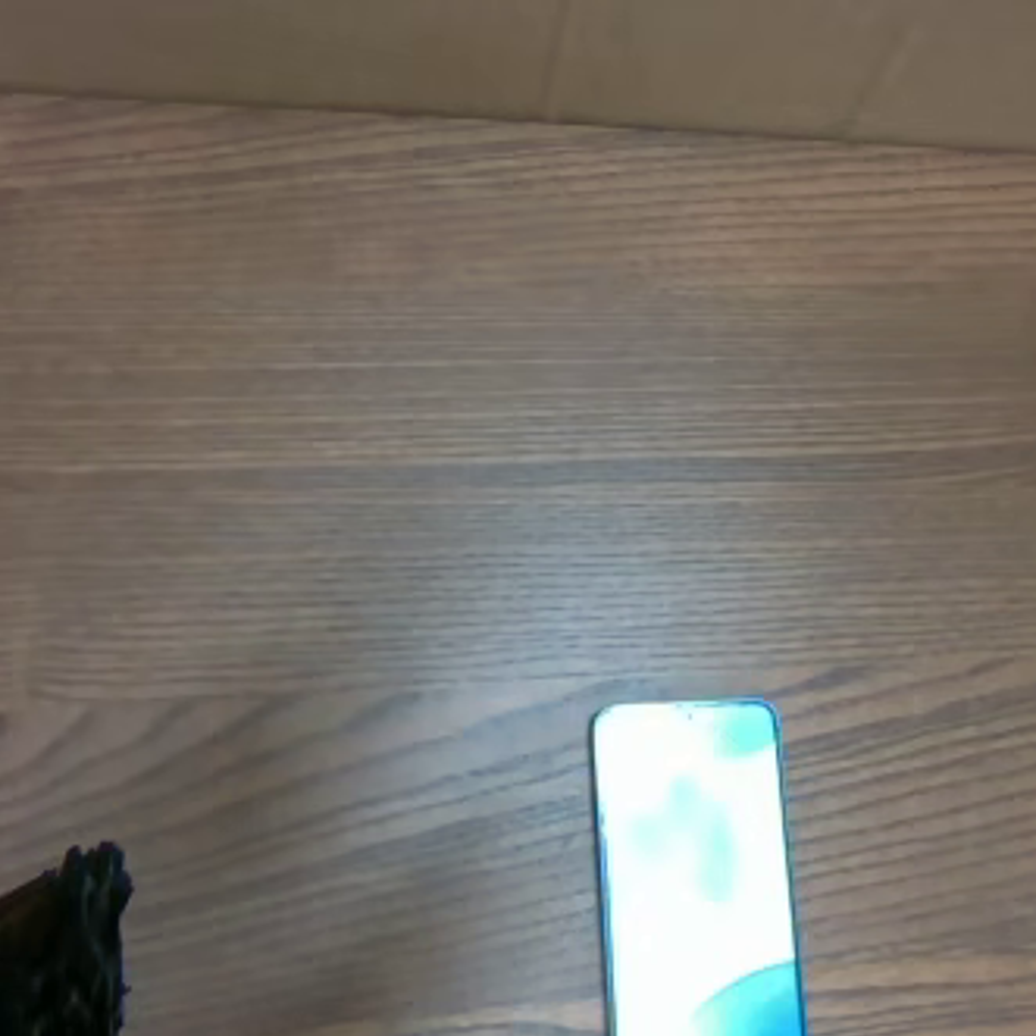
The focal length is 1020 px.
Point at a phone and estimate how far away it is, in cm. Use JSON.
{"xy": [611, 918], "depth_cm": 38.0}
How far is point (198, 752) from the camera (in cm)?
37.2
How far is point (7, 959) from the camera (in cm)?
7.9
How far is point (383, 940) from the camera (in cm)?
37.1
